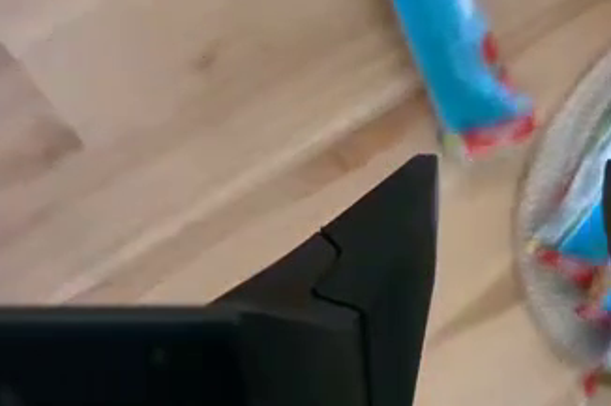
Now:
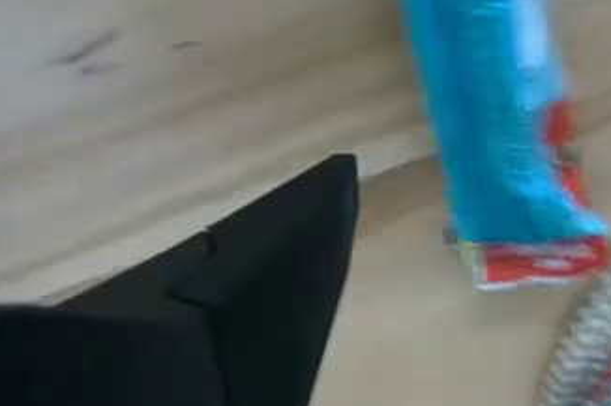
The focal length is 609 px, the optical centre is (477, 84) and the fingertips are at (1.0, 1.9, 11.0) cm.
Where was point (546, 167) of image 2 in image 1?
[489, 74]
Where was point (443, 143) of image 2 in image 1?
[425, 74]
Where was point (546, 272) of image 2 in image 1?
[503, 142]
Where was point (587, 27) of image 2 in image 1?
out of view
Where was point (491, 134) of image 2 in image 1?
[454, 60]
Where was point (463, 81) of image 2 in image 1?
[432, 33]
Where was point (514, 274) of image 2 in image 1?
[485, 150]
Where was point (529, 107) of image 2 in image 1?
[472, 42]
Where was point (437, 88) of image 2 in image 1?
[417, 40]
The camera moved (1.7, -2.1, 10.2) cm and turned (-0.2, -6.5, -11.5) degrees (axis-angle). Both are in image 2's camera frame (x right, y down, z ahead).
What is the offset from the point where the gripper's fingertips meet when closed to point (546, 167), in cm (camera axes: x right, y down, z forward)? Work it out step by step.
Same point in image 1: (489, 74)
Lens distortion: small
With the camera's turn undone = (489, 74) rotated by (0.2, 6.5, 11.5) degrees = (560, 81)
Parallax in y = 81 − 167 = -86 px
Pixels from centre = 81 − 84 = -3 px
Depth = (focal length × move down − pixels from centre × move ahead) / parallax = (609 × (-2.1) − (-3) × 10.2) / (-86) = (-1278.9 − (-30.6)) / (-86) = -1248.3 / (-86) = 14.5 cm
Right of the camera = (x − centre x) × depth / focal length = (546 − 477) × 14.5 / 609 = 1.6 cm
Down from the camera = (y − centre y) × depth / focal length = (167 − 84) × 14.5 / 609 = 2.0 cm
From the fingertips = (right, down, depth) − fingertips = (1.6, 2.0, 14.5) − (1.0, 1.9, 11.0) = (0.6, 0.1, 3.5) cm
Would the fingertips close on that exact spot? no
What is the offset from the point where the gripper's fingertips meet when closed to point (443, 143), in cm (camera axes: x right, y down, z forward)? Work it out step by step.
Same point in image 1: (425, 74)
Lens distortion: small
With the camera's turn undone = (425, 74) rotated by (0.2, 6.5, 11.5) degrees = (497, 69)
Parallax in y = 69 − 143 = -74 px
Pixels from centre = 69 − 84 = -15 px
Depth = (focal length × move down − pixels from centre × move ahead) / parallax = (609 × (-2.1) − (-15) × 10.2) / (-74) = (-1278.9 − (-153)) / (-74) = -1125.9 / (-74) = 15.2 cm
Right of the camera = (x − centre x) × depth / focal length = (443 − 477) × 15.2 / 609 = -0.8 cm
Down from the camera = (y − centre y) × depth / focal length = (143 − 84) × 15.2 / 609 = 1.5 cm
From the fingertips = (right, down, depth) − fingertips = (-0.8, 1.5, 15.2) − (1.0, 1.9, 11.0) = (-1.8, -0.4, 4.2) cm
Would the fingertips close on that exact spot? no
